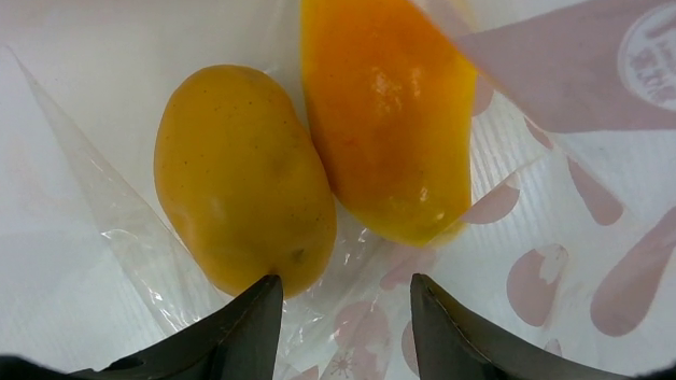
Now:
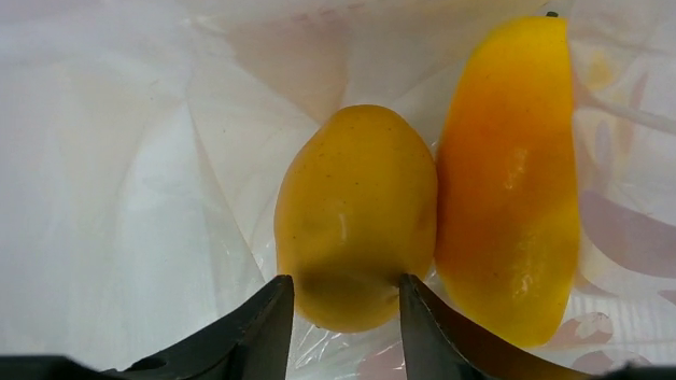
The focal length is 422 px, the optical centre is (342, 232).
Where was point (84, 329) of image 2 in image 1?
out of view
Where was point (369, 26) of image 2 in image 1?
out of view
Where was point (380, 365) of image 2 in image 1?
hidden
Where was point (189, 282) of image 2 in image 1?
[27, 253]
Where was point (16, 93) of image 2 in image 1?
out of view
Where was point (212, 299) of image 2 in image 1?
[59, 264]
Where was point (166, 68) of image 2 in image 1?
out of view
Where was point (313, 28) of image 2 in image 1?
out of view
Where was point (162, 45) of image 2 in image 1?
out of view
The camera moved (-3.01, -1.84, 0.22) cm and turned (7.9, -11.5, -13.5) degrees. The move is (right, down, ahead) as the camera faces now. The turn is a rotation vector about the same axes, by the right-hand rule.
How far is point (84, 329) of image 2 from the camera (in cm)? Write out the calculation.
Same point in image 1: out of view, so can't triangulate
Depth by eye ≈ 24.2 cm
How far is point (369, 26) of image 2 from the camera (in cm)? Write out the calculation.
Same point in image 1: out of view, so can't triangulate
Depth by eye ≈ 20.0 cm
